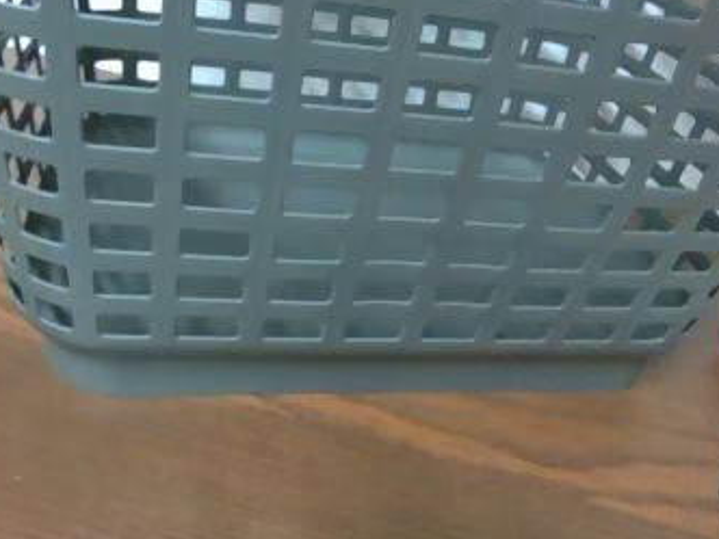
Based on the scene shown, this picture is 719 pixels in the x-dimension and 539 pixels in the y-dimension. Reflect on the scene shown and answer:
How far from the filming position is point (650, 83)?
0.24 meters

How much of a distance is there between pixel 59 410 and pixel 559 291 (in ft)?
0.76

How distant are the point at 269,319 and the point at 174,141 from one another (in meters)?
0.10

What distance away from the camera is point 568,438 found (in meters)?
0.35

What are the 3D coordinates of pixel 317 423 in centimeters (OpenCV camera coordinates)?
(-2.0, 7.1, 33.2)

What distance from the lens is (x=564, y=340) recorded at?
1.109 feet

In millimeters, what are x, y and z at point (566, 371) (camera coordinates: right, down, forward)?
(106, 52, 368)

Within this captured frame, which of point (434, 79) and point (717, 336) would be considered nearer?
point (434, 79)

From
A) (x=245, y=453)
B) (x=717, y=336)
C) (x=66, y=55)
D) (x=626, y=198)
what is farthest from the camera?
(x=717, y=336)

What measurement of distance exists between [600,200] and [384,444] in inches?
5.78

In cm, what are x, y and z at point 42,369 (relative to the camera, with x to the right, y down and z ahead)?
(-14.8, 4.6, 32.8)

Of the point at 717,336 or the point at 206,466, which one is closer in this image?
the point at 206,466

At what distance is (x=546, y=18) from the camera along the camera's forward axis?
0.22m

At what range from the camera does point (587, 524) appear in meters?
0.31

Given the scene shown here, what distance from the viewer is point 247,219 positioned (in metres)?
0.26

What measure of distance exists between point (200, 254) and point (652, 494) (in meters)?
0.23

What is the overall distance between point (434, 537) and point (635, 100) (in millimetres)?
187

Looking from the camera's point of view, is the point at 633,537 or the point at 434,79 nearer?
the point at 434,79

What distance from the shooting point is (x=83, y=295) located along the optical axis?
0.27 m

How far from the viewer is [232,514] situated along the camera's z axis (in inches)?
11.23

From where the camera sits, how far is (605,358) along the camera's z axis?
1.192 feet

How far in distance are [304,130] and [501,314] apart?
0.436 ft

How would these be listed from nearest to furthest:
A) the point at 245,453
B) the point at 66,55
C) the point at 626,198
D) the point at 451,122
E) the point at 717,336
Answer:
1. the point at 66,55
2. the point at 451,122
3. the point at 626,198
4. the point at 245,453
5. the point at 717,336
